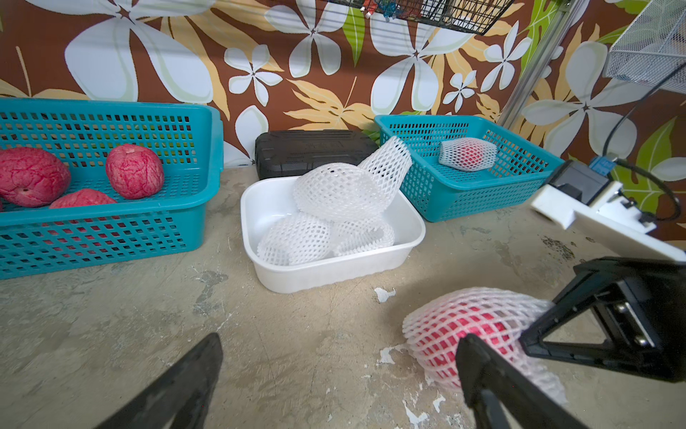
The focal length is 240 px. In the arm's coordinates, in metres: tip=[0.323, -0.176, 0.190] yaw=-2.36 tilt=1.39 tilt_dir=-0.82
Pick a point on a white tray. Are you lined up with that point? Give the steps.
White tray: pixel (268, 203)
Where the gripper would land if lowered straight down: below the picture
Gap right in the picture ≈ -0.091 m
Gap up in the picture ≈ 0.256 m
Picture right, in the arm's axes = (cos(yaw), sin(yaw)) = (cos(-2.36), sin(-2.36)) = (-0.710, -0.704)
Picture up, in the arm's axes = (-sin(yaw), cos(yaw)) = (0.704, -0.710)
Move = gap right × picture right + gap up × picture up = -0.091 × (-0.710, -0.704) + 0.256 × (0.704, -0.710) = (0.245, -0.118) m
New position = tip + move = (0.323, -0.176) + (0.245, -0.118) = (0.568, -0.294) m
Length of the move = √(0.245² + (-0.118)²) = 0.272 m
Lined up (within 0.02 m)? 0.272 ≥ 0.02, so no
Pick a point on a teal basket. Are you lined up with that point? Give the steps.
Teal basket: pixel (58, 238)
Where the gripper would land if lowered straight down: below the picture
Gap right in the picture ≈ -0.265 m
Gap up in the picture ≈ 0.129 m
Picture right, in the arm's axes = (cos(yaw), sin(yaw)) = (cos(-2.36), sin(-2.36)) = (-0.710, -0.704)
Picture up, in the arm's axes = (-sin(yaw), cos(yaw)) = (0.704, -0.710)
Move = gap right × picture right + gap up × picture up = -0.265 × (-0.710, -0.704) + 0.129 × (0.704, -0.710) = (0.279, 0.095) m
New position = tip + move = (0.323, -0.176) + (0.279, 0.095) = (0.602, -0.081) m
Length of the move = √(0.279² + 0.095²) = 0.295 m
Lined up (within 0.02 m)? 0.295 ≥ 0.02, so no
